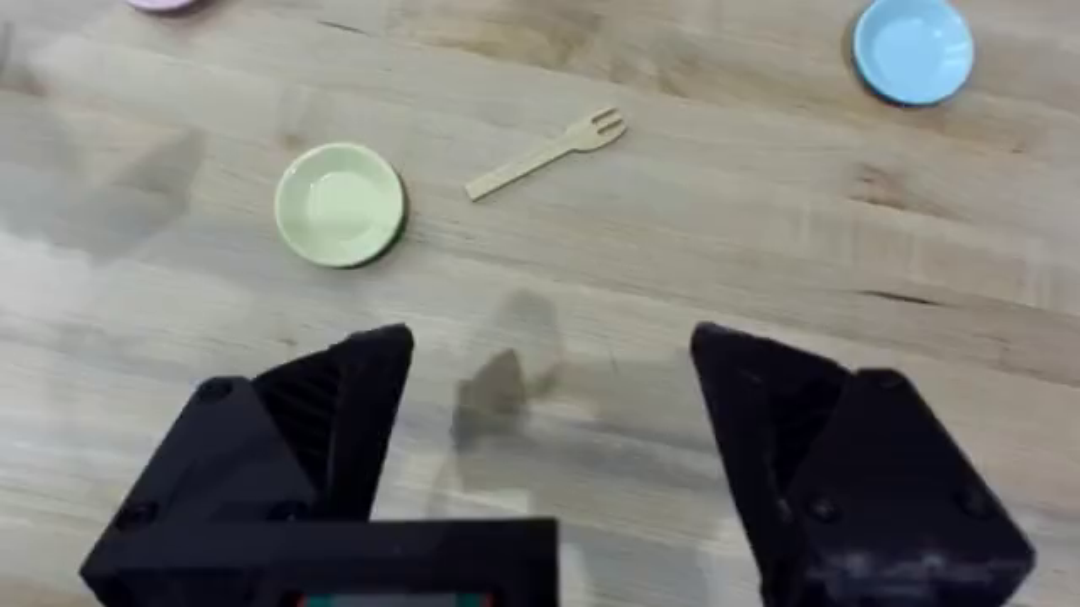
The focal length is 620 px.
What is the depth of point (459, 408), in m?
0.38
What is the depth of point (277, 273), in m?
0.39
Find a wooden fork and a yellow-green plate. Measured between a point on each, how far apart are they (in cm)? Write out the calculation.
Wooden fork: pixel (598, 128), depth ≈ 40.2 cm
Yellow-green plate: pixel (340, 201), depth ≈ 39.3 cm
Gap across the image ≈ 17.2 cm
Depth gap = 40.2 - 39.3 = 0.9 cm
Straight-line distance = sqrt(gap across the image^2 + depth gap^2) = sqrt(17.2^2 + 0.9^2) = 17.2 cm
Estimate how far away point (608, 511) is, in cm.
37.4
